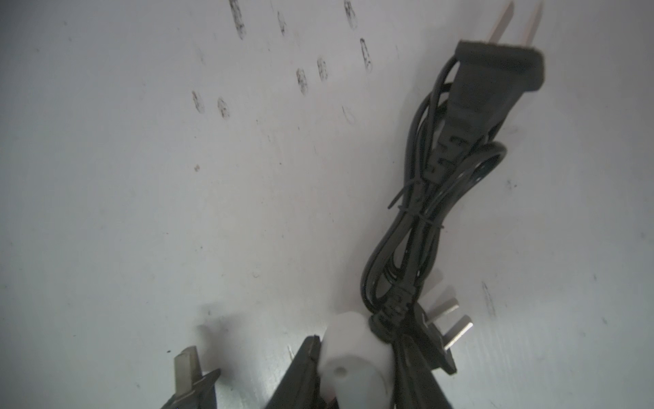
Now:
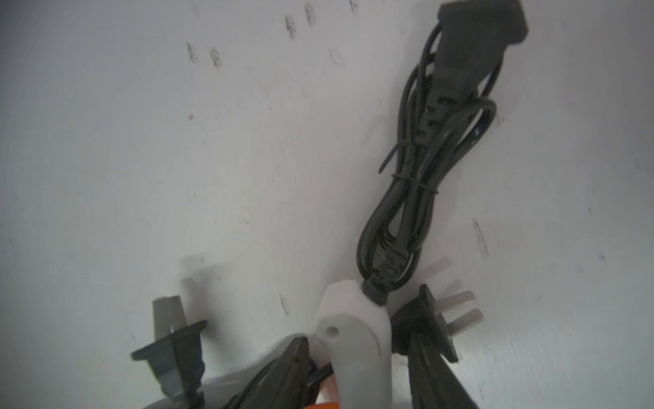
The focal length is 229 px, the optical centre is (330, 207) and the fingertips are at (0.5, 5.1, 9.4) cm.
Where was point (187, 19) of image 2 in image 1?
[194, 68]
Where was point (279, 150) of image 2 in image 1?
[288, 204]
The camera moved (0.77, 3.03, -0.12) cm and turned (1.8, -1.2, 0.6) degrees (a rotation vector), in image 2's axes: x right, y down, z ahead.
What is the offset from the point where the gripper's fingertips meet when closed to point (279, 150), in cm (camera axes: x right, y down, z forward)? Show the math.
Match in image 1: (288, 204)
Lens distortion: small
With the camera's turn undone = (288, 204) rotated by (-1.8, 1.2, -0.6) degrees = (293, 212)
Parallax in y = 212 - 150 = 62 px
Pixels from centre = 212 - 207 = 5 px
Depth = (focal length * move down - pixels from centre * move ahead) / parallax = (229 * 3.03 - 5 * (-0.12)) / 62 = (693.87 - (-0.6)) / 62 = 694.47 / 62 = 11.2 cm
Right of the camera ≈ -2.5 cm
Down from the camera ≈ -2.6 cm
From the fingertips = (right, down, depth) - fingertips = (-2.5, -2.6, 11.2) - (0.5, 5.1, 9.4) = (-3.0, -7.7, 1.8) cm
Between the fingers? no
